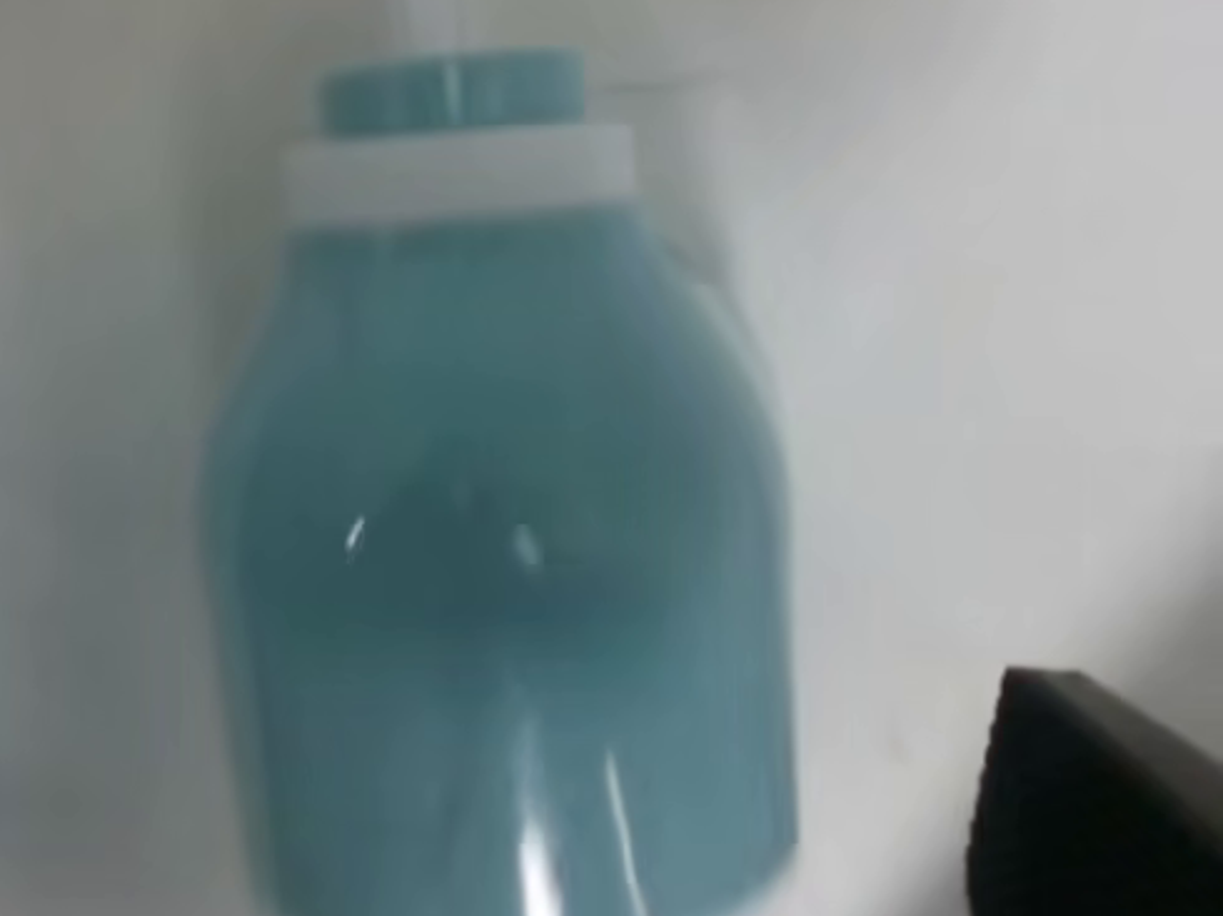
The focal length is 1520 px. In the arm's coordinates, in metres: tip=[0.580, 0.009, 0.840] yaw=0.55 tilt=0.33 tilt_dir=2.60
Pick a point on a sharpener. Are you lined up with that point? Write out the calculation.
Sharpener: pixel (500, 552)
Going straight down, the gripper lands at: (524, 560)
Offset right in the image ≈ -0.003 m
Offset up in the image ≈ 0.001 m
Image right, in the arm's axes = (cos(yaw), sin(yaw)) = (cos(0.55), sin(0.55)) = (0.853, 0.523)
Image up, in the arm's axes = (-sin(yaw), cos(yaw)) = (-0.523, 0.853)
Move = offset right × image right + offset up × image up = -0.003 × (0.853, 0.523) + 0.001 × (-0.523, 0.853) = (-0.003, -0.001) m
New position = tip + move = (0.580, 0.009) + (-0.003, -0.001) = (0.577, 0.008) m
Distance to move = √((-0.003)² + (-0.001)²) = 0.003 m
Lined up (within 0.02 m)? 0.003 < 0.02, so yes
